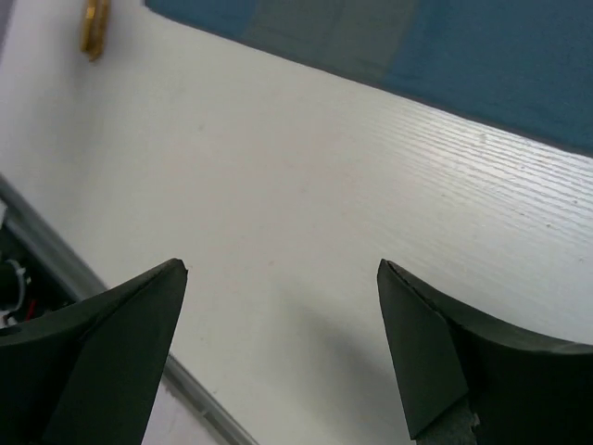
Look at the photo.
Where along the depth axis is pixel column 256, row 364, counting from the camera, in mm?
294mm
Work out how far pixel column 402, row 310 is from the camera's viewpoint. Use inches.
4.7in
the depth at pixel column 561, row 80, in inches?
7.7in
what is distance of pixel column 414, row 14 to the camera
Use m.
0.237m
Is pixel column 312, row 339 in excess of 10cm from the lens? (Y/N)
Y
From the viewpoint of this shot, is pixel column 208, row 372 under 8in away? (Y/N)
N
